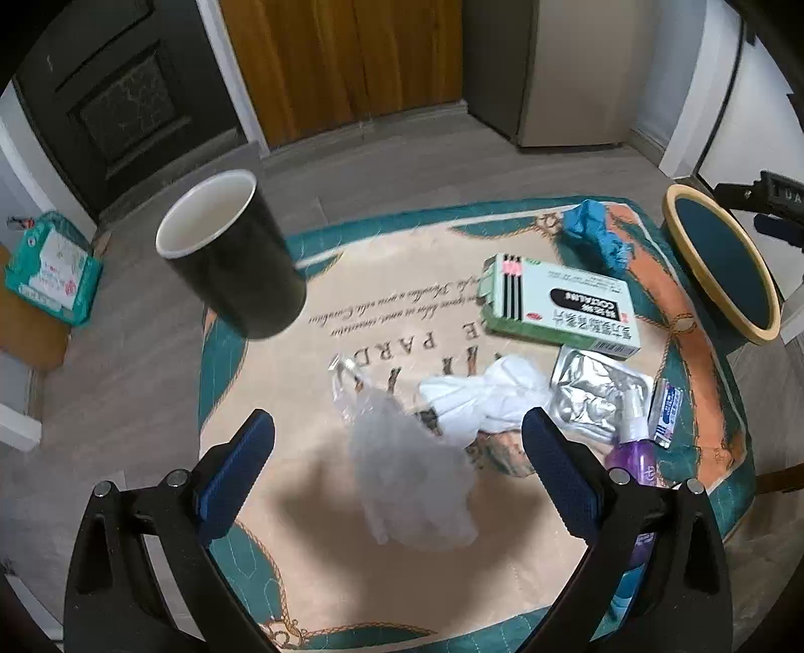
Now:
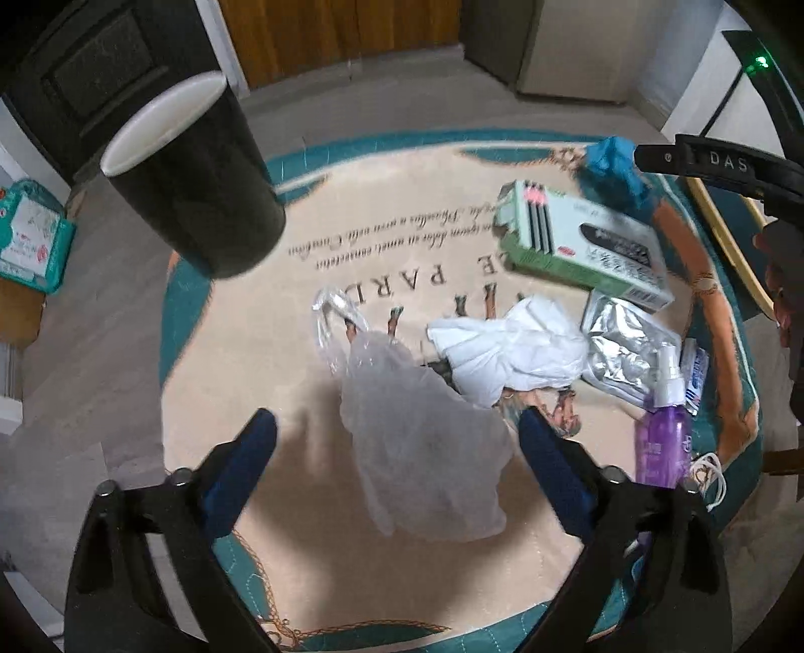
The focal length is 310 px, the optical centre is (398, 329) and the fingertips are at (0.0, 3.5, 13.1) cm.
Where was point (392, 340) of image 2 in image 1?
[389, 394]
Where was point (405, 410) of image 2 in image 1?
[398, 448]
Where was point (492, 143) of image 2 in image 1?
[480, 218]
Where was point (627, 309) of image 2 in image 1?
[595, 359]
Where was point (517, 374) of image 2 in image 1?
[489, 420]
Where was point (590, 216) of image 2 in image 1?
[561, 281]
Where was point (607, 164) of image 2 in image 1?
[581, 228]
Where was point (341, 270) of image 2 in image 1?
[351, 337]
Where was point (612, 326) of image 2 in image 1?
[579, 376]
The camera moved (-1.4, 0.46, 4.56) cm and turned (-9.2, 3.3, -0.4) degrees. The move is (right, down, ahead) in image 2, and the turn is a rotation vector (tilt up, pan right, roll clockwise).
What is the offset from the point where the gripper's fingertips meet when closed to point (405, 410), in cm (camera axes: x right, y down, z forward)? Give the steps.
In image 1: (398, 448)
Lens distortion: small
Corrected for the turn = (398, 448) rotated by (9.2, -3.3, 0.4) degrees = (380, 394)
Disparity in x = 380 - 405 = -25 px
Pixels from centre = 380 - 398 = -18 px
Depth = (focal length × move right - pixels from centre × move ahead) / disparity = (310 × (-1.4) - (-18) × 4.56) / (-25) = (-434 - (-82.08)) / (-25) = -351.92 / (-25) = 14.1 cm
Right of the camera = (x - centre x) × depth / focal length = (405 - 398) × 14.1 / 310 = 0.3 cm
Down from the camera = (y - centre y) × depth / focal length = (410 - 329) × 14.1 / 310 = 3.7 cm
From the fingertips = (right, down, depth) - fingertips = (0.3, 3.7, 14.1) - (0.0, 3.5, 13.1) = (0.3, 0.2, 1.0) cm
Would closing now pinch that exact spot? maybe
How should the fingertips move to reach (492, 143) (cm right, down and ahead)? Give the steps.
In image 1: (480, 218)
Lens distortion: too large to triangulate
Estimated depth ≈ 21.8 cm
Right of the camera ≈ 8.0 cm
Down from the camera ≈ -15.7 cm
From the fingertips = (right, down, depth) - fingertips = (8.0, -15.7, 21.8) - (0.0, 3.5, 13.1) = (8.0, -19.2, 8.7) cm
Would closing now pinch that exact spot? no
